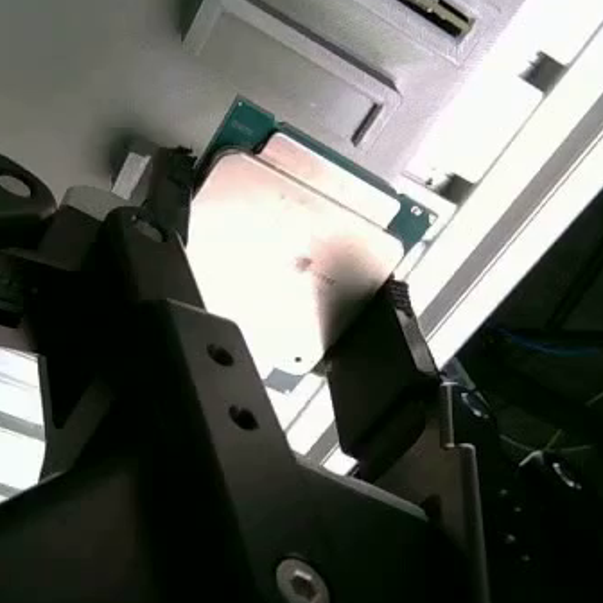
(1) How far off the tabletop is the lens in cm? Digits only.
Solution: 20.1
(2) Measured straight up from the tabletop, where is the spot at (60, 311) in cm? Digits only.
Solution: 11.1
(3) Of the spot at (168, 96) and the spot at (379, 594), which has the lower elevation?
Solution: spot at (168, 96)
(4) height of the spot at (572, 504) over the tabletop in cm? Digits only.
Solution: 12.7
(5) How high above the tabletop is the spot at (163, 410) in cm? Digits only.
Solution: 14.0
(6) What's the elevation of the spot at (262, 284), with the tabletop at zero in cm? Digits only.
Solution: 7.7
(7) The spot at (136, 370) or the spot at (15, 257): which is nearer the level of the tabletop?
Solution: spot at (15, 257)
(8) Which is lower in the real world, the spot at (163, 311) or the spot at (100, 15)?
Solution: spot at (100, 15)
